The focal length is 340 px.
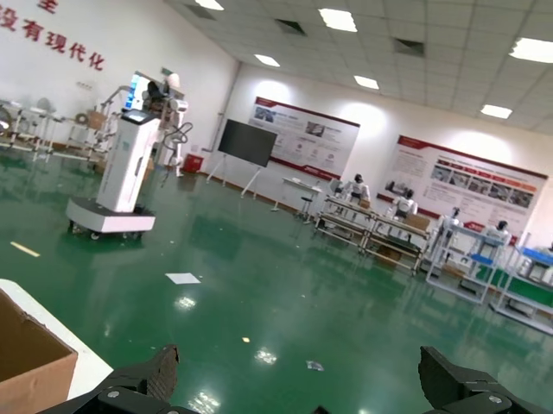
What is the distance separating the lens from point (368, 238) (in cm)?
653.2

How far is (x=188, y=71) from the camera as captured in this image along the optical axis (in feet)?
24.73

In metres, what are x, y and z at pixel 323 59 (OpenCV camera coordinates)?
(0.904, -2.983, 6.725)

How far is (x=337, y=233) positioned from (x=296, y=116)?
117.57 inches

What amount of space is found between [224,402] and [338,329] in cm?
148.7

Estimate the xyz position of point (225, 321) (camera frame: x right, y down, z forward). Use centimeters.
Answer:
(-37.2, 78.5, 236.5)

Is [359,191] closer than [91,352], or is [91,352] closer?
[91,352]

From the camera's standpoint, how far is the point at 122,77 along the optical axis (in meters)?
6.33

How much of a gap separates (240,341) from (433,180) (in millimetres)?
6033

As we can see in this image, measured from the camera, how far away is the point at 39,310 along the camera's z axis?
699mm

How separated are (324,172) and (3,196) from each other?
592.2 centimetres

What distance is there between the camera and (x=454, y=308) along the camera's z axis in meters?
4.74

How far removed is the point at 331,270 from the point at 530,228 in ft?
14.46

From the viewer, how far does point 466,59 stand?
195.99 inches

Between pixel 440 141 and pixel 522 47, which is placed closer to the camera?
pixel 522 47

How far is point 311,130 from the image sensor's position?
7908 mm

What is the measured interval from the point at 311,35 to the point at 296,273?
4.28 metres

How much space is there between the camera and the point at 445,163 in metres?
6.88

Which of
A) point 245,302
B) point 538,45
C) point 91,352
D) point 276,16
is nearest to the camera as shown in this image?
point 91,352

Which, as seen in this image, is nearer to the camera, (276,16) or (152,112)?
(152,112)

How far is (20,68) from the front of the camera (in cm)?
499.6

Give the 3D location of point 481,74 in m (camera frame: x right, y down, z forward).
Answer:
(3.183, -2.111, 5.241)

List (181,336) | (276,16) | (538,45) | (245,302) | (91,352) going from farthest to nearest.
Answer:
(276,16) > (538,45) > (245,302) > (181,336) > (91,352)
